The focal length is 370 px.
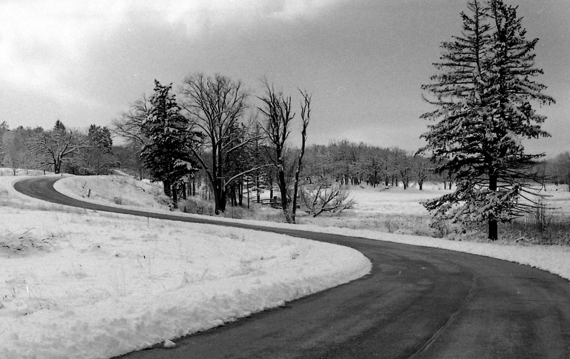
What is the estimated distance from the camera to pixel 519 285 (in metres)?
8.91

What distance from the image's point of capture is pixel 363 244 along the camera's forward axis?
56.4 ft

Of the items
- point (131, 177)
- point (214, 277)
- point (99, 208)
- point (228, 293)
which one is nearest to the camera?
point (228, 293)

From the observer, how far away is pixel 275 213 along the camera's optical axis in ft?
146

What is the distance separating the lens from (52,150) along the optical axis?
68875mm

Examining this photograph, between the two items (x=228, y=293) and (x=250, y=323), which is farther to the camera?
(x=228, y=293)

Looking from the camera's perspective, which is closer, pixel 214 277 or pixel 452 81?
pixel 214 277

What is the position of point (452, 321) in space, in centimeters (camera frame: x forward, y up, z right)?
(595, -225, 266)

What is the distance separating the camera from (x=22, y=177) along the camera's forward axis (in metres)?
44.6

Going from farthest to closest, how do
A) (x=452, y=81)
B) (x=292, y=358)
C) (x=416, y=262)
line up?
(x=452, y=81) > (x=416, y=262) > (x=292, y=358)

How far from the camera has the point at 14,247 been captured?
1121 cm

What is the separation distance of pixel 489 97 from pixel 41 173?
211 ft

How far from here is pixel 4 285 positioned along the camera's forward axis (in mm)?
8086

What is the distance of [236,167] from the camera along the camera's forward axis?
55844 millimetres

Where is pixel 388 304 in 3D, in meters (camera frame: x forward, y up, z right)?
(6.98, -2.33, 1.93)

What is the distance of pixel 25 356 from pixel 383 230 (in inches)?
952

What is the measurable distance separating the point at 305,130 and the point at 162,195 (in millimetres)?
21974

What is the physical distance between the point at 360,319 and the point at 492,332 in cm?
188

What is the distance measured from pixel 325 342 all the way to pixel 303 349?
1.28ft

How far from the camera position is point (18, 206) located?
2234 centimetres

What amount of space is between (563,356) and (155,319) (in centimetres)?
530

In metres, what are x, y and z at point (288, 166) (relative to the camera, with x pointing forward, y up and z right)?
(52.72, 1.85, 0.54)

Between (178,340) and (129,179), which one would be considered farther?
(129,179)
